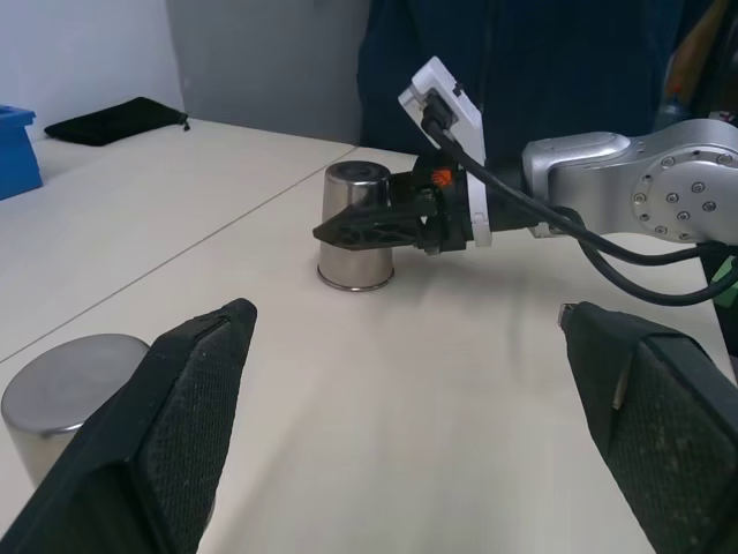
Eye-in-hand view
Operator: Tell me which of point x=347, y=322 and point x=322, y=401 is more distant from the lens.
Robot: Comparing point x=322, y=401 and point x=347, y=322, the more distant object is point x=347, y=322.
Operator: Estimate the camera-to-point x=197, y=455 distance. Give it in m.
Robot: Point x=197, y=455 sits 0.071 m from the camera.
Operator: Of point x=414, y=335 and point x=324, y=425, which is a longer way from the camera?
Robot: Between point x=324, y=425 and point x=414, y=335, the one that lies farther from the camera is point x=414, y=335.
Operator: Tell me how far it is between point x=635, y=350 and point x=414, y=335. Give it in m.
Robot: Point x=414, y=335 lies at a distance from point x=635, y=350 of about 0.228 m.
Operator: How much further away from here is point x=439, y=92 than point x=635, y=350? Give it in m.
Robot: The additional distance from the camera to point x=439, y=92, beyond point x=635, y=350, is 0.183 m.
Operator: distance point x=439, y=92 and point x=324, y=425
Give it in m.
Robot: Measured in 3D, the distance from point x=439, y=92 to point x=324, y=425 is 0.193 m.
